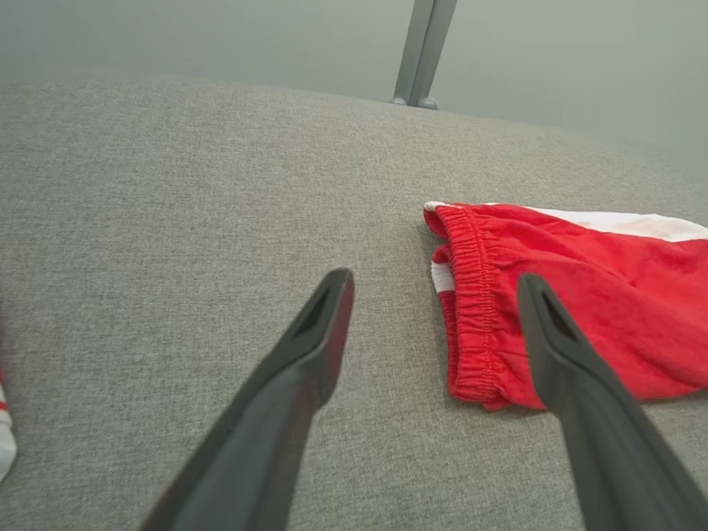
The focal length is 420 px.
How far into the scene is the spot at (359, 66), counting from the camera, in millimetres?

634

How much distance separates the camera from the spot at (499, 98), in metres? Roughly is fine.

0.72

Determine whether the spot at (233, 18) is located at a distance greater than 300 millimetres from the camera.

yes

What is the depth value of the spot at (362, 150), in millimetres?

313

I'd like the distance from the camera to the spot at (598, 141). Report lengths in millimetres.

426

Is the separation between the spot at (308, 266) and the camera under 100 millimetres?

no

